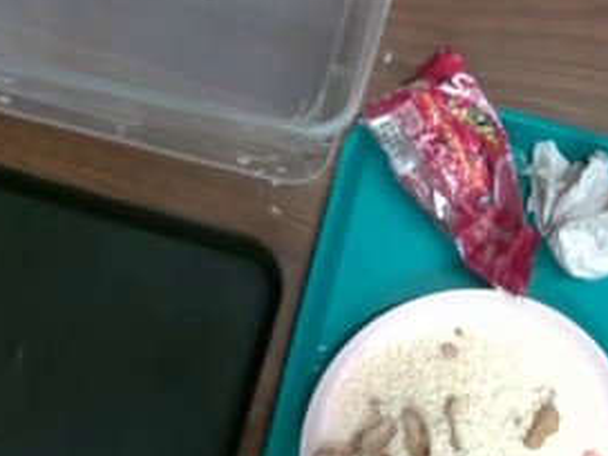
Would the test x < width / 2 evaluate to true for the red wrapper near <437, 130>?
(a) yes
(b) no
(b)
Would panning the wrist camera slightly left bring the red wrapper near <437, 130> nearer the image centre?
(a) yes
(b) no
(b)
